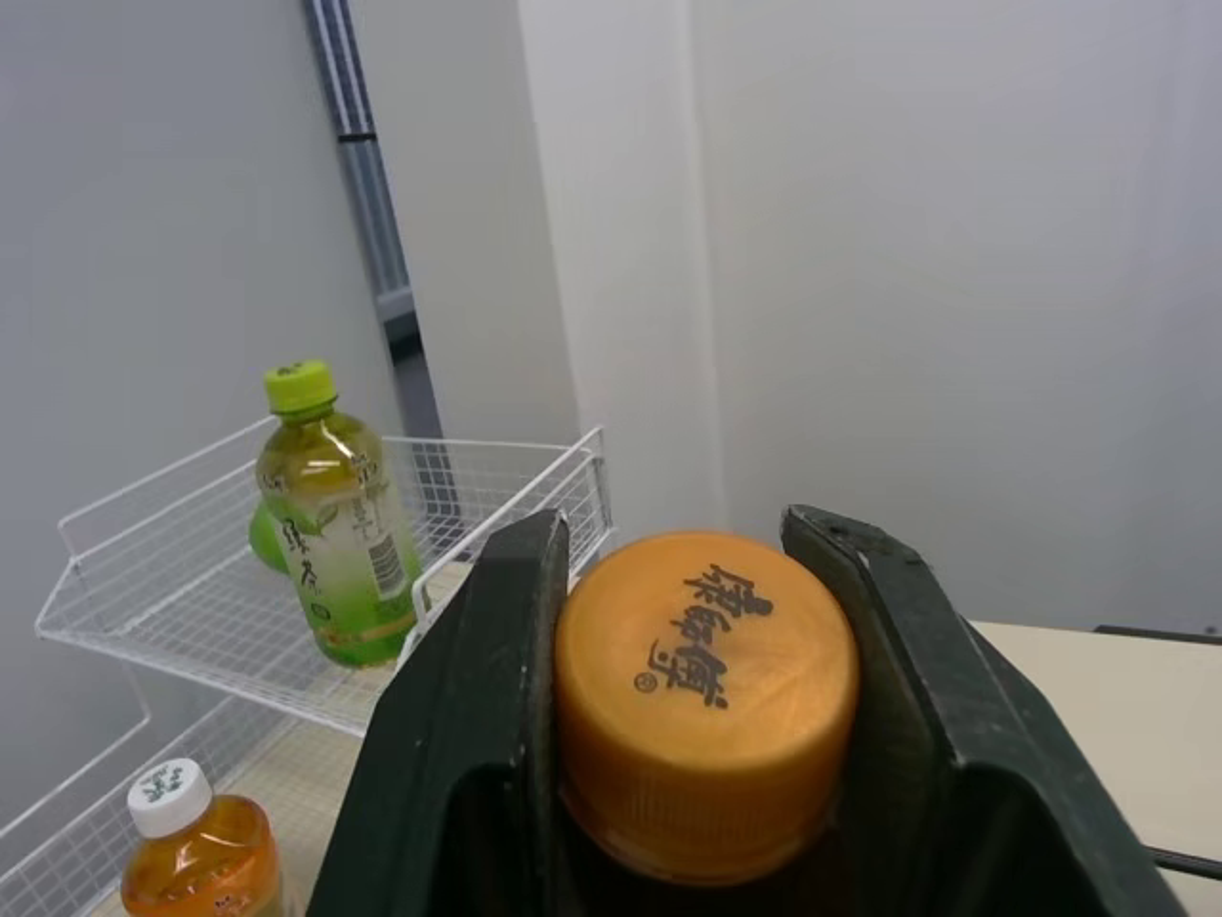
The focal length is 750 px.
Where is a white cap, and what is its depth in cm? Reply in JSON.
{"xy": [168, 799], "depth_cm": 30.9}
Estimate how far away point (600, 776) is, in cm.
6.8
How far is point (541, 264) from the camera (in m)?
0.79
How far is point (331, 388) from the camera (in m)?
0.35
